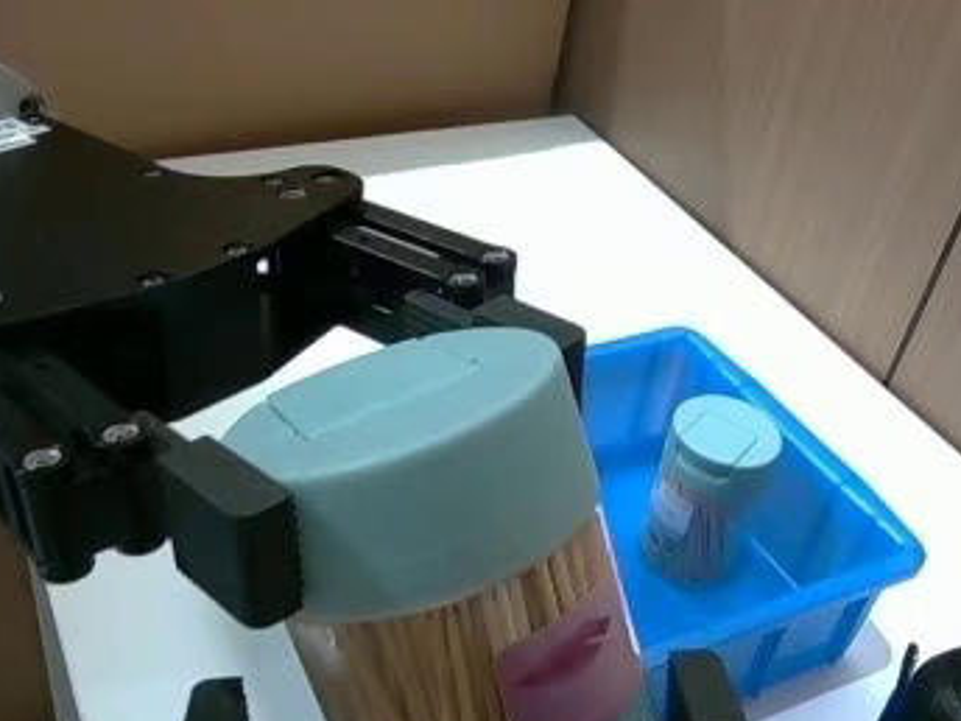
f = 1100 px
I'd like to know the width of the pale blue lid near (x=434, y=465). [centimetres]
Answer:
3.7 cm
